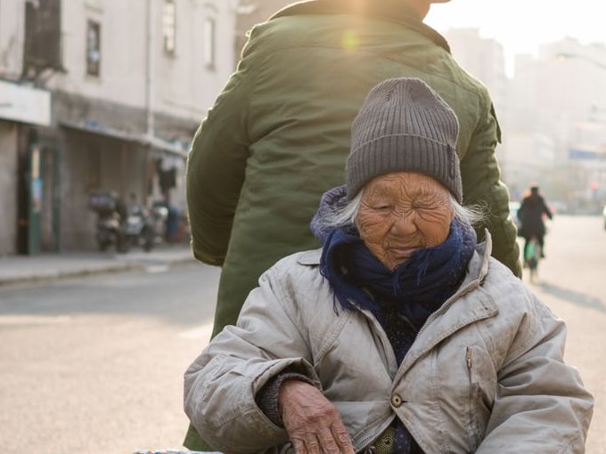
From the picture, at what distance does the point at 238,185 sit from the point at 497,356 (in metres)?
1.13

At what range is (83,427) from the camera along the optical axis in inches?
245

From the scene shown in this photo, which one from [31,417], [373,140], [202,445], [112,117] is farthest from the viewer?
[112,117]

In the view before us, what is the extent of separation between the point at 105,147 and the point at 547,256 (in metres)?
11.9

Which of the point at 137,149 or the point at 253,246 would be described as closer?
the point at 253,246

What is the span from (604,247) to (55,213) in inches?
687

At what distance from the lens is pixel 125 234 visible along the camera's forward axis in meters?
27.1

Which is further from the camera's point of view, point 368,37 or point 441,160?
point 368,37

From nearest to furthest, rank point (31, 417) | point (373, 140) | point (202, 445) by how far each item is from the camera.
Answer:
point (373, 140)
point (202, 445)
point (31, 417)

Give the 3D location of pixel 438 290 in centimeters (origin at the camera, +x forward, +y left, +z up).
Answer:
(236, -29, -14)

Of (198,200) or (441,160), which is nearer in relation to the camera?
(441,160)

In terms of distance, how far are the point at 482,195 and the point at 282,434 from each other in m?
1.09

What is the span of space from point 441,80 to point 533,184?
651 inches

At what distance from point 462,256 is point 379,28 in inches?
33.5

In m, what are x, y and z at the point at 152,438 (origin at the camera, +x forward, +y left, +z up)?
(5.96, 0.80, -1.14)

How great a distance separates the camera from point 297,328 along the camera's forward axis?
2442 millimetres

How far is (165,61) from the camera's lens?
3289 cm

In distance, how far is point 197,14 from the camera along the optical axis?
35016 mm

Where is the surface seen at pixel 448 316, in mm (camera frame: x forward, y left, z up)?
(2298, -305, -187)

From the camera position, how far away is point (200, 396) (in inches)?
92.2

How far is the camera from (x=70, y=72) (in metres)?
27.3

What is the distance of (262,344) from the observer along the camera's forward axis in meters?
2.40

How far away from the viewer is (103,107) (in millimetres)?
29038
